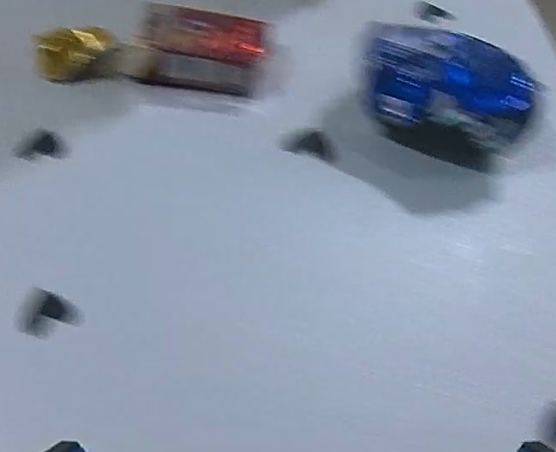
Operator: Would you say the surface at [525, 202] is behind the surface at [416, 449], depth-wise, from the camera's view? Yes or no?
Robot: Yes.
Operator: I want the depth gap: how far behind the surface at [277, 344] is the surface at [367, 185]? Measure in mm.
Robot: 67 mm.
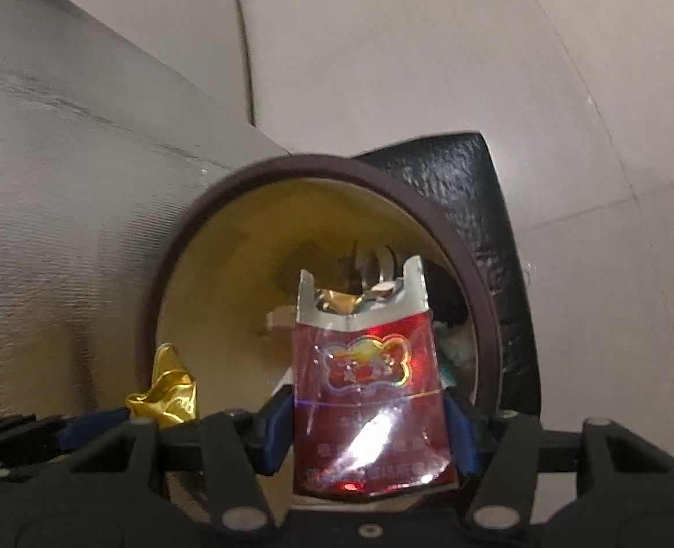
Operator: Would you say the surface at [593, 467] is behind the surface at [494, 101], depth-wise, from the camera's view? Yes or no?
Robot: No.
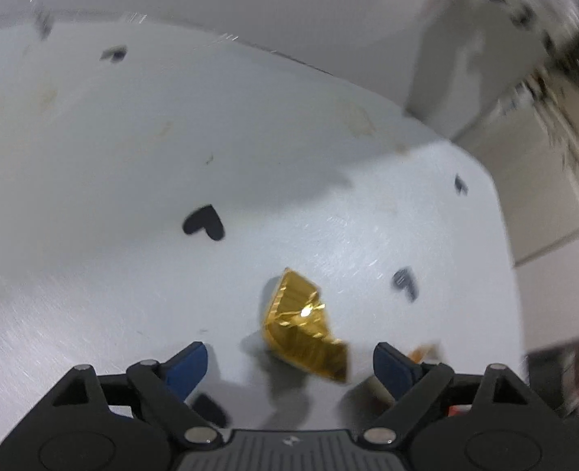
Operator: Would you say the surface at [249, 125] is behind the surface at [281, 293], depth-wise, from the camera's view? Yes or no?
Robot: Yes.
